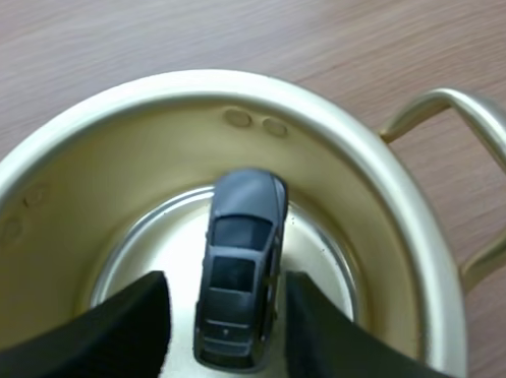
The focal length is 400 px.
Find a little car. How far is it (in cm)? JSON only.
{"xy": [240, 268], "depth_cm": 11.3}
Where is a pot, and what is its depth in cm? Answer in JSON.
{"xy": [67, 166], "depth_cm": 14.9}
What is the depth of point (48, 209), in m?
0.152
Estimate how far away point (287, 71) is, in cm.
23.0
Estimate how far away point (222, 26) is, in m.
0.248
